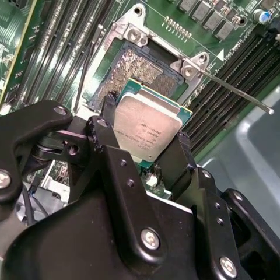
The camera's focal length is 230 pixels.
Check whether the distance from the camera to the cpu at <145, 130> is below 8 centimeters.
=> no
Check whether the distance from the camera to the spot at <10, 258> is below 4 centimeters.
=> no
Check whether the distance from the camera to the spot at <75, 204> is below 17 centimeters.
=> yes
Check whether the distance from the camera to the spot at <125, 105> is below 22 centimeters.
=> yes
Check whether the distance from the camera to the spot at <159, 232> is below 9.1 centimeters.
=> yes
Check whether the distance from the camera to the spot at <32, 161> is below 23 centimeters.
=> yes
